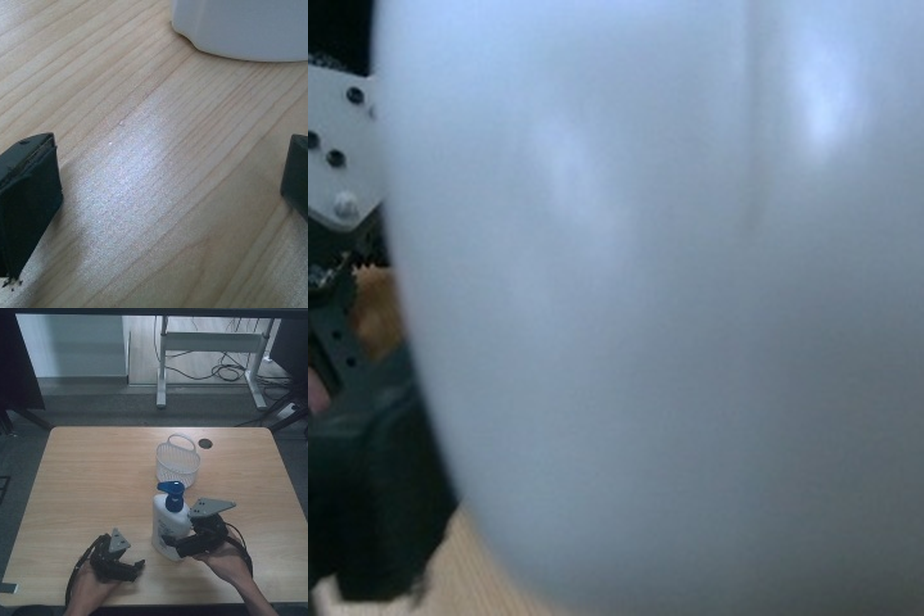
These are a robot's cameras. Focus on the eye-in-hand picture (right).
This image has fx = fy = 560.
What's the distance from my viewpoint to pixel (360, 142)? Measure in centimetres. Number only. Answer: 16.2
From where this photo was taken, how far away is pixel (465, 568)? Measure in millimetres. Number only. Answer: 202
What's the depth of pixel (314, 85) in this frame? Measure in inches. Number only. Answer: 6.2
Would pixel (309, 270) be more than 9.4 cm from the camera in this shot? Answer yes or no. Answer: Yes
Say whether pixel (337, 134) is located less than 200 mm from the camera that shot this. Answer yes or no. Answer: Yes
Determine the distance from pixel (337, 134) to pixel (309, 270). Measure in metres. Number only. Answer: 0.052
